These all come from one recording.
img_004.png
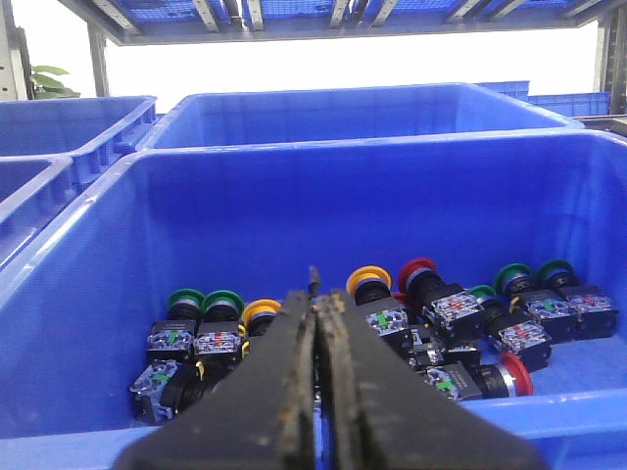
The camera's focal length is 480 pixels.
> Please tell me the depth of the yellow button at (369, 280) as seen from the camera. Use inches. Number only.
14.8
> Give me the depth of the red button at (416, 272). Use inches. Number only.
16.4
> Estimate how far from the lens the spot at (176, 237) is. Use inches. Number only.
17.1
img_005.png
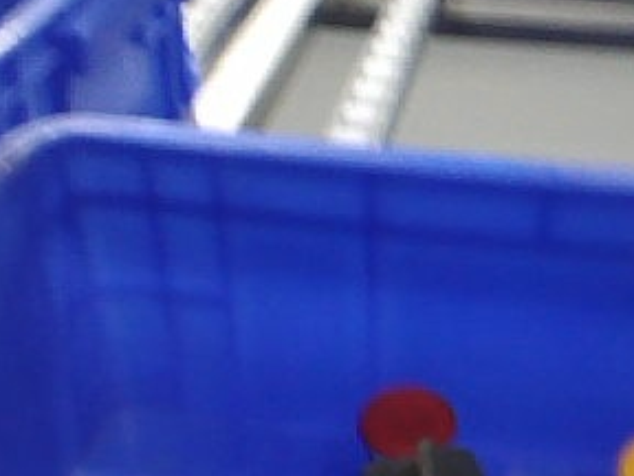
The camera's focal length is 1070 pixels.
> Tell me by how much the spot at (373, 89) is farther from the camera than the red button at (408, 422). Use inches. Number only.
14.3
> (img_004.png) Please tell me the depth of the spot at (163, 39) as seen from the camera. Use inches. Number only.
61.7
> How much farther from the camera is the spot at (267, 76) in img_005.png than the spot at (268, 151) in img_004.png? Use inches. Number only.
13.5
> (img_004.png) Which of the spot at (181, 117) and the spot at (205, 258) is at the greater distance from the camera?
spot at (181, 117)
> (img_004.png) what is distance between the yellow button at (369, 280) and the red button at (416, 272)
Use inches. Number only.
2.4
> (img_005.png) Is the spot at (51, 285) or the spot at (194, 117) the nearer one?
spot at (51, 285)
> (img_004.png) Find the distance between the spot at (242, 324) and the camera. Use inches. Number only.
16.0
